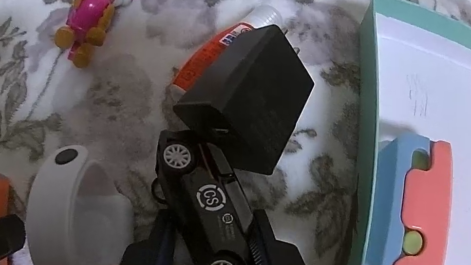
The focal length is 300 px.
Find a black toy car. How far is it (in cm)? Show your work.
Position in the image: (203, 197)
Endpoints: (179, 232), (247, 203)
Apparent span = √((247 - 179)² + (232 - 203)²) = 74 px
True span ≈ 2.7 cm
Depth = focal length × true span / apparent span = 300 × 2.7 / 74 = 10.9 cm
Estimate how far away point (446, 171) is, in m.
0.103
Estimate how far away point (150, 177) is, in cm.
13.9
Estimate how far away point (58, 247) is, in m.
0.086
